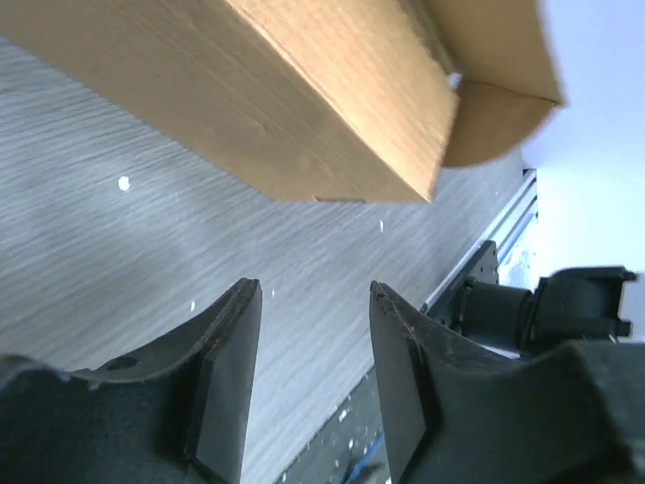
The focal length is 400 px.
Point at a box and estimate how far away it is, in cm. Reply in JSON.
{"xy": [320, 100], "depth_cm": 11.4}
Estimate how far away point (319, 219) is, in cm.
24.8
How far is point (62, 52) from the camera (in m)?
0.128
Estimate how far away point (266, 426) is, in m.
0.228
